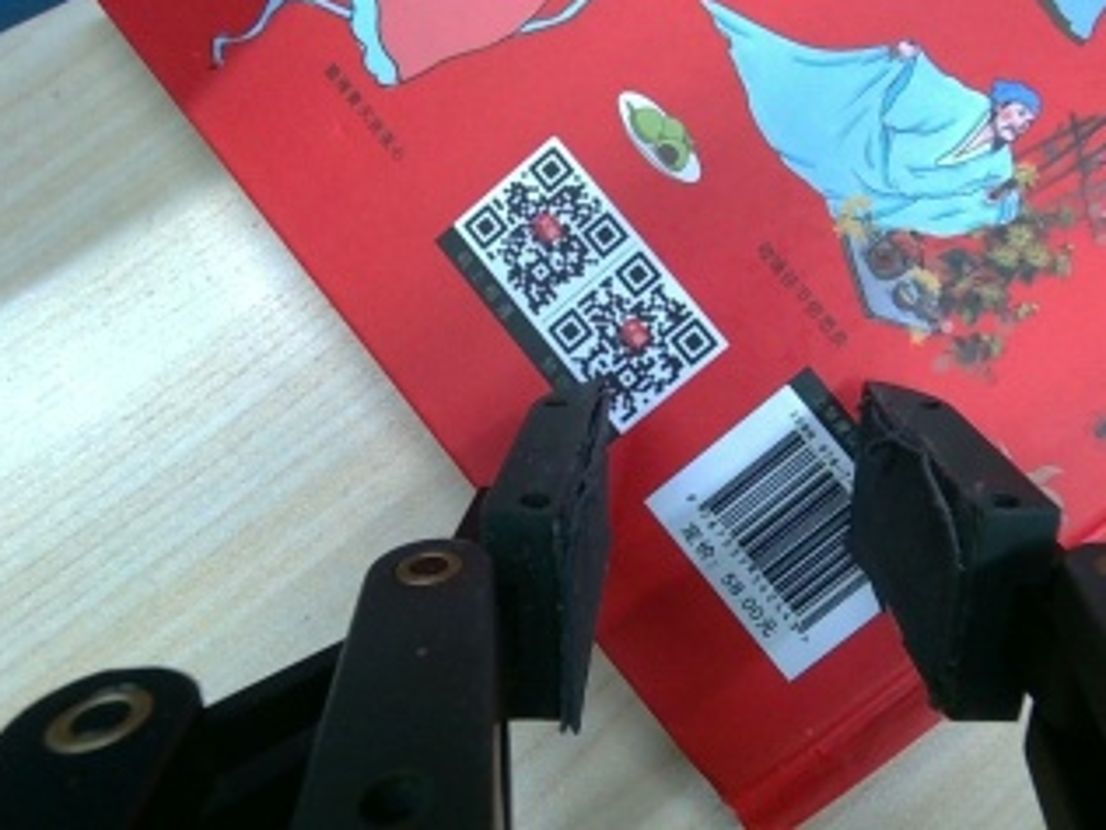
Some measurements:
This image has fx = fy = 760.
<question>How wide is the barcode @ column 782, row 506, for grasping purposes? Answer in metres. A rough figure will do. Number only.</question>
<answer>0.02</answer>
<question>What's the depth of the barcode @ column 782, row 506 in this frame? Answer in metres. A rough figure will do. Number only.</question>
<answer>0.10</answer>
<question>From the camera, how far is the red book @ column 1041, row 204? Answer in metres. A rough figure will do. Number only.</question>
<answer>0.09</answer>
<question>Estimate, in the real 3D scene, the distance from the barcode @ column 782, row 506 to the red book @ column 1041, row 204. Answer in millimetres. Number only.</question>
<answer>50</answer>
